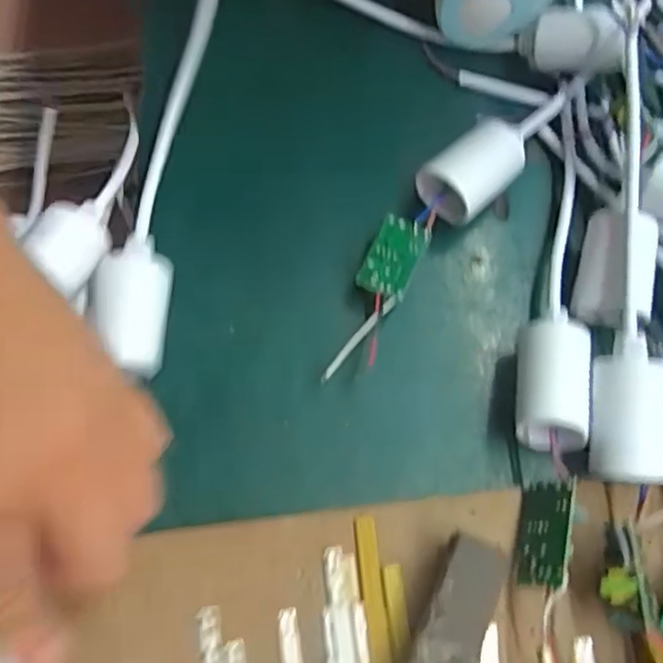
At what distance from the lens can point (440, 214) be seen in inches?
11.21

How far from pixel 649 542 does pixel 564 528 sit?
4.5cm

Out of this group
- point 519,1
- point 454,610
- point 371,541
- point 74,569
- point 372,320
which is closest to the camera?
point 74,569

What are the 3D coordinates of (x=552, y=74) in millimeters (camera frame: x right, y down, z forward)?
(111, -129, 323)

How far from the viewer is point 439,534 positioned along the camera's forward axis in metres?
0.242

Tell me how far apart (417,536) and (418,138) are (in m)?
0.189

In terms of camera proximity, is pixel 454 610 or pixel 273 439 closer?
pixel 454 610

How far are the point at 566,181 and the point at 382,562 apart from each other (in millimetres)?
190

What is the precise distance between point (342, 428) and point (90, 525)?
101 millimetres

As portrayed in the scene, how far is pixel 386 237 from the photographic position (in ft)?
0.903

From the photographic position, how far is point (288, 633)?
0.225 metres

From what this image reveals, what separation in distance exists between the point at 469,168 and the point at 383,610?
0.179 meters

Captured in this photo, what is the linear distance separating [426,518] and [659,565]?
8.9 centimetres

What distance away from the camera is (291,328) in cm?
27.2

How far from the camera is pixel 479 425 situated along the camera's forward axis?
266 millimetres

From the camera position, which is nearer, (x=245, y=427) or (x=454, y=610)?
(x=454, y=610)

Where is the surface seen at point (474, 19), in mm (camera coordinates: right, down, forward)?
(69, -152, 313)

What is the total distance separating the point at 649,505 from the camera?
246 millimetres

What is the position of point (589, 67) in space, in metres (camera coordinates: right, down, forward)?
(0.125, -0.127, 0.310)

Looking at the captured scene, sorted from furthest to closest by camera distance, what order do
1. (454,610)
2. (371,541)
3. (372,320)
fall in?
(372,320) → (371,541) → (454,610)

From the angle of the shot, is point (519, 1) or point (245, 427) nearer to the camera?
point (245, 427)

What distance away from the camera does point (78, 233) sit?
0.801ft

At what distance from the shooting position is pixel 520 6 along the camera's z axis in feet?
1.005
